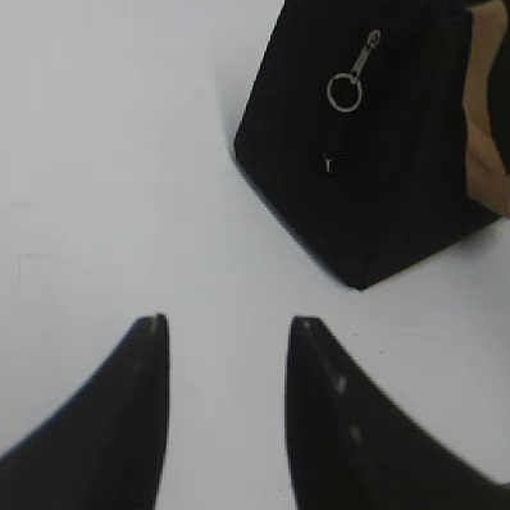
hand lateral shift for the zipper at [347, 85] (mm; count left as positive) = -69
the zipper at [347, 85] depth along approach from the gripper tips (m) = 0.252
